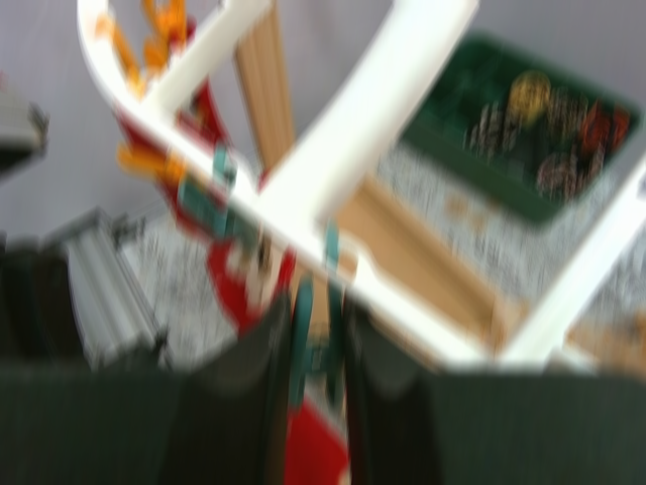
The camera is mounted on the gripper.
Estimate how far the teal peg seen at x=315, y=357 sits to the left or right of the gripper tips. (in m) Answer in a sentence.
The left/right gap between the gripper fingers and the teal peg seen at x=315, y=357 measures 0.001 metres left.
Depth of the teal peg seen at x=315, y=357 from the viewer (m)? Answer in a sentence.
The depth at the teal peg seen at x=315, y=357 is 0.126 metres.
